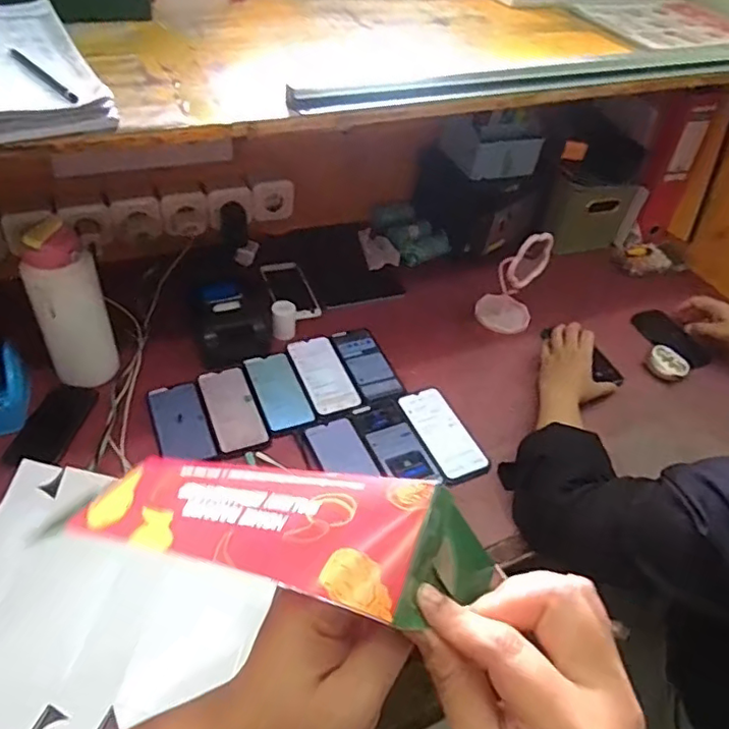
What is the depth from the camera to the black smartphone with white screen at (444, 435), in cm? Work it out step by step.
Edges: (418, 392), (471, 477)
Real size parallel to the image plane ≈ 15.4 cm
Size in the image = √((471 - 418)² + (477 - 392)²) = 100 px
Focal length ≈ 600 px
Depth = focal length × real size / size in the image = 600 × 15.4 / 100 = 92.4 cm
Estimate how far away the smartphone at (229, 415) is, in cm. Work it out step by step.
Edges: (218, 372), (246, 450)
Real size parallel to the image plane ≈ 12.3 cm
Size in the image = √((246 - 218)² + (450 - 372)²) = 83 px
Depth = focal length × real size / size in the image = 600 × 12.3 / 83 = 88.9 cm
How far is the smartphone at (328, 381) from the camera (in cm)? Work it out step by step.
Edges: (307, 340), (342, 412)
Real size parallel to the image plane ≈ 12.8 cm
Size in the image = √((342 - 307)² + (412 - 340)²) = 80 px
Depth = focal length × real size / size in the image = 600 × 12.8 / 80 = 96.0 cm
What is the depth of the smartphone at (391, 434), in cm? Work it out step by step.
Edges: (382, 400), (431, 479)
Real size parallel to the image plane ≈ 13.7 cm
Size in the image = √((431 - 382)² + (479 - 400)²) = 93 px
Depth = focal length × real size / size in the image = 600 × 13.7 / 93 = 88.4 cm
